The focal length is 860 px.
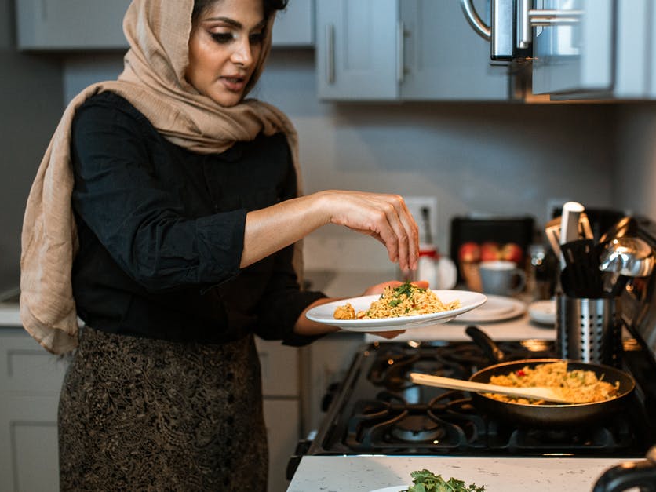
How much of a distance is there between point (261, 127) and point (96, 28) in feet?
3.75

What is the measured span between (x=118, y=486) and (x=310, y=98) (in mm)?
1680

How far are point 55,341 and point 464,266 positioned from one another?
140 cm

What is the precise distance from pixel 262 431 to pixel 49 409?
0.99 metres

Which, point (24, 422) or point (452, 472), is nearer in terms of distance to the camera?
point (452, 472)

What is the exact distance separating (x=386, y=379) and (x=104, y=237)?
24.6 inches

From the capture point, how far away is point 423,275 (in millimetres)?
2448

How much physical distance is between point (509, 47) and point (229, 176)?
0.80 m

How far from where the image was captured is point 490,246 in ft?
8.79

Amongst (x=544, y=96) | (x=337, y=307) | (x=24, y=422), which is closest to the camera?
(x=544, y=96)

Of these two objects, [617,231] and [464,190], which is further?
[464,190]

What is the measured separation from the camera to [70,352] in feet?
5.69

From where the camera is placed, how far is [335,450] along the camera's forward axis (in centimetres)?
124

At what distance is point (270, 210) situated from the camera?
1177mm

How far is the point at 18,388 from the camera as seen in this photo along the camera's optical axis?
2459 mm

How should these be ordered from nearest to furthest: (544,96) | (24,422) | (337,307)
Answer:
(544,96) → (337,307) → (24,422)

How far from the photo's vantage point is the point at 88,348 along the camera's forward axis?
1.55 m

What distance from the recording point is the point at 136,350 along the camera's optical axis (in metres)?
1.53

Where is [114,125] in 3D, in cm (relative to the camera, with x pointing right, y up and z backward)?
(-35, 20, -143)

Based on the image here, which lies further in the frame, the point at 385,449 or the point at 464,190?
the point at 464,190

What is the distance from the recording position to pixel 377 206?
114 centimetres

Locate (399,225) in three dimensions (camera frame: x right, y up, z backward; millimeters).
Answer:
(96, 27, -1147)

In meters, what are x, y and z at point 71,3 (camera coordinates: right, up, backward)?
(-0.76, 0.72, -2.60)
